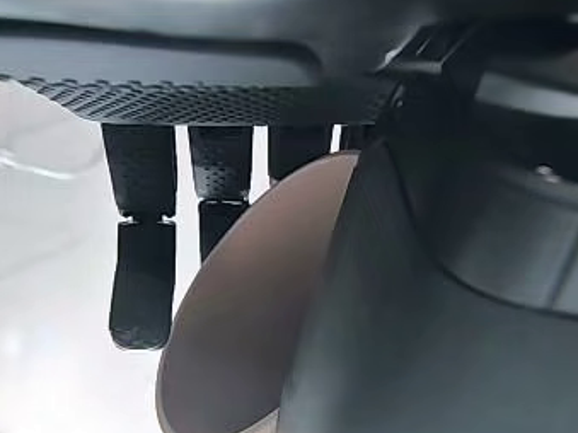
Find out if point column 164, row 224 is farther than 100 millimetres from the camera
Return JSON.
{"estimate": true}
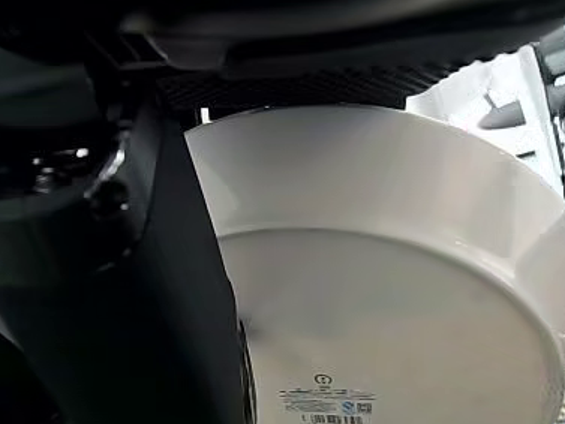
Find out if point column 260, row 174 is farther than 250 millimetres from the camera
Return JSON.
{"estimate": false}
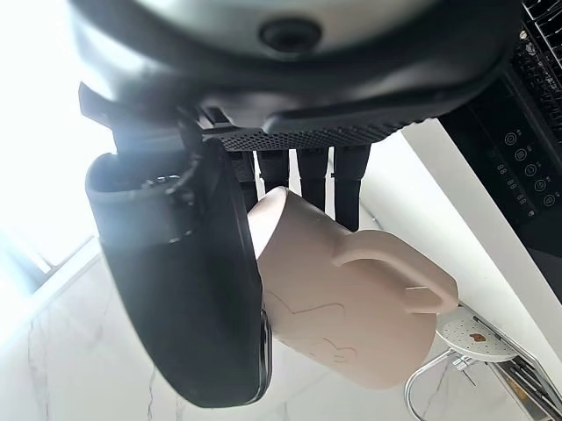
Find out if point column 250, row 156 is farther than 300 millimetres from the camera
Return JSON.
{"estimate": false}
